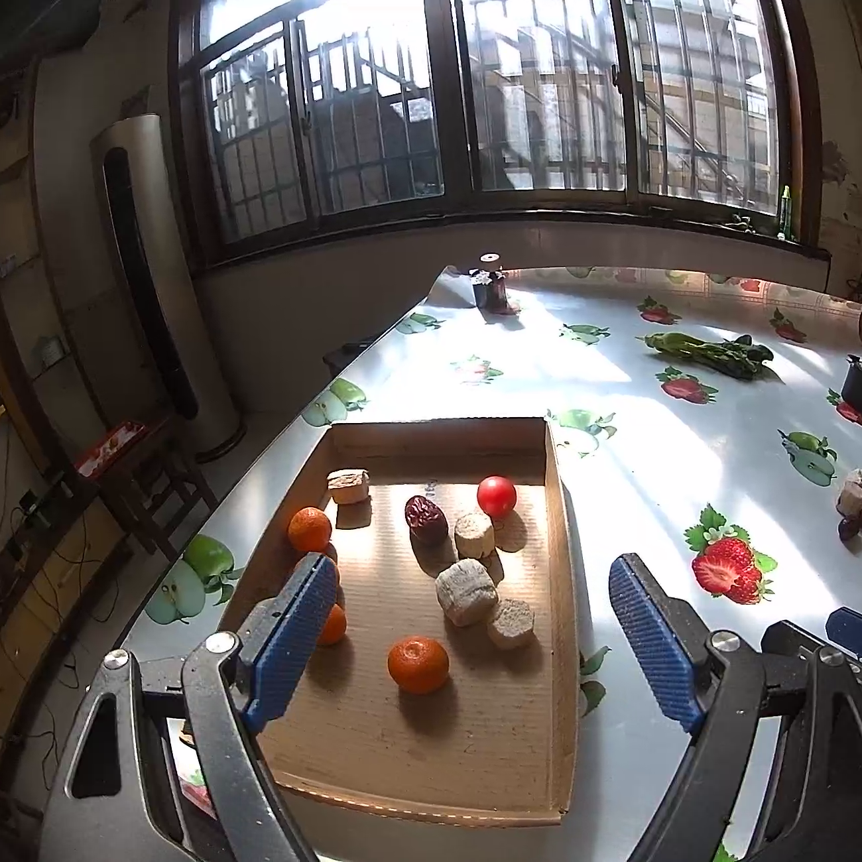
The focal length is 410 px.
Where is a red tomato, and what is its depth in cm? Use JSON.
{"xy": [495, 495], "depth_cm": 29.3}
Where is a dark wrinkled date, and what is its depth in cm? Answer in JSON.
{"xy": [426, 519], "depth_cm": 27.6}
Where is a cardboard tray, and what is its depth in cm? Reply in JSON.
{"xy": [484, 749], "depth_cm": 17.1}
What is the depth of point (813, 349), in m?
0.513
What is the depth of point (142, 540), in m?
1.216
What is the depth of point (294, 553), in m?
0.287
